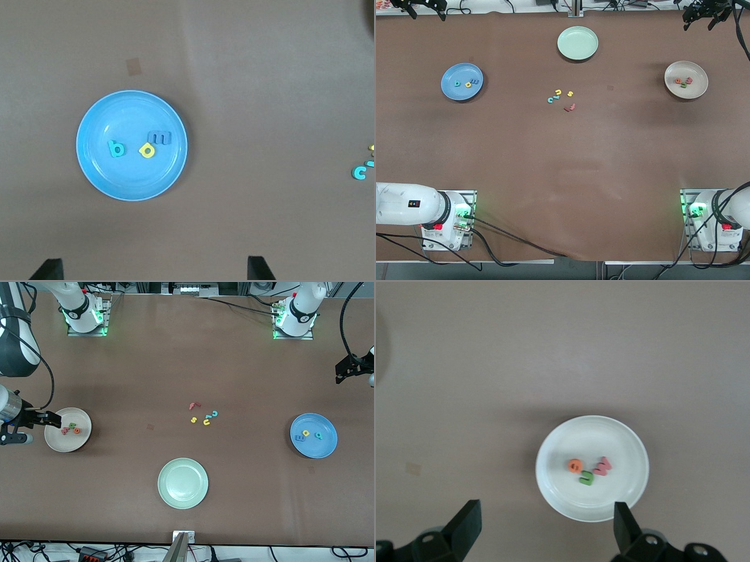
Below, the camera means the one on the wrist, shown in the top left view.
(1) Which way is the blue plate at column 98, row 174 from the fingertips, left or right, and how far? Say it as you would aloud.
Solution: One hundred thirty-four millimetres to the left
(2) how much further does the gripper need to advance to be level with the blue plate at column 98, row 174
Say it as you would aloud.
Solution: Four hundred four millimetres
